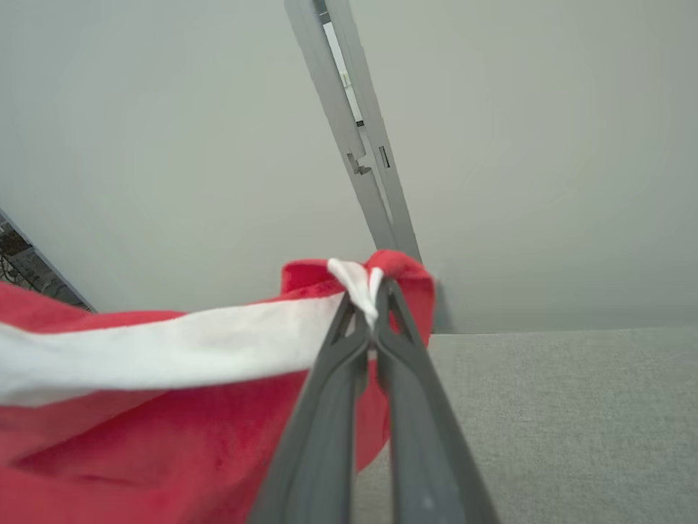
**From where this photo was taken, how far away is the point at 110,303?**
1043 mm

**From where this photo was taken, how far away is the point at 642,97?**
415 mm

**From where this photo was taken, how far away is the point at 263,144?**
599 mm

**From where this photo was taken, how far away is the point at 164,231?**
797 mm

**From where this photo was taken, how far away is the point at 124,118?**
642 mm

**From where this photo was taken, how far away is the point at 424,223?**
603 mm

